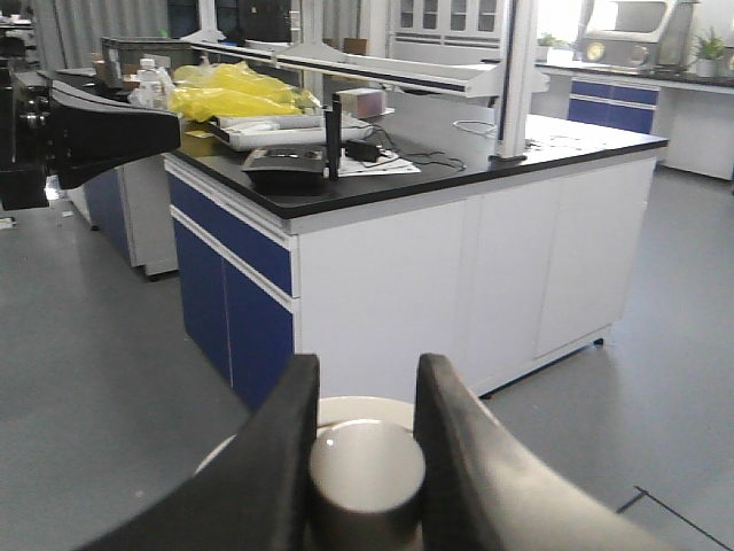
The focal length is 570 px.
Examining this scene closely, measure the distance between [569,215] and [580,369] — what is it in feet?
1.99

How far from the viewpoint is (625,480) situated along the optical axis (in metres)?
1.53

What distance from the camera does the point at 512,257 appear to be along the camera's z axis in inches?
64.75

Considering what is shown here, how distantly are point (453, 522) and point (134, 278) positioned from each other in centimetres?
267.6

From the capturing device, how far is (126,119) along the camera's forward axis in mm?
336

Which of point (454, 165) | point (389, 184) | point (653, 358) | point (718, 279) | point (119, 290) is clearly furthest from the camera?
point (718, 279)

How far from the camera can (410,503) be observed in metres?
0.09

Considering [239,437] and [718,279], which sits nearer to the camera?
[239,437]

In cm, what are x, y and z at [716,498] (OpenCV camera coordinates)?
(91.2, 62.1, 147.2)

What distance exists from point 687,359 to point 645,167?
0.74m

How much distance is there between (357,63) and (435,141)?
0.66 meters

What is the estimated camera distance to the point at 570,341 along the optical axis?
2.02m

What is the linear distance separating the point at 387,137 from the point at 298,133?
1.198 feet

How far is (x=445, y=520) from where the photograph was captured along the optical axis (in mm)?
82

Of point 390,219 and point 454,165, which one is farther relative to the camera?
point 454,165

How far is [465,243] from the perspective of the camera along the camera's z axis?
4.907 ft

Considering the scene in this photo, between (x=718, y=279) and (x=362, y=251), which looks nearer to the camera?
(x=362, y=251)

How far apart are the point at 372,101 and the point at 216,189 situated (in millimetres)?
909

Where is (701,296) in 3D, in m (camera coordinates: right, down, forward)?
(1.531, 0.171, 2.589)

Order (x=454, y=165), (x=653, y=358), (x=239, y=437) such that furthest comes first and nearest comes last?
(x=653, y=358) > (x=454, y=165) > (x=239, y=437)

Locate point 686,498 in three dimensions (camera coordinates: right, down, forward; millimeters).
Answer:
(834, 620, 1473)

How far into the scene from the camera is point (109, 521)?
4.383 ft

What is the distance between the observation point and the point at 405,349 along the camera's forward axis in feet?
4.94
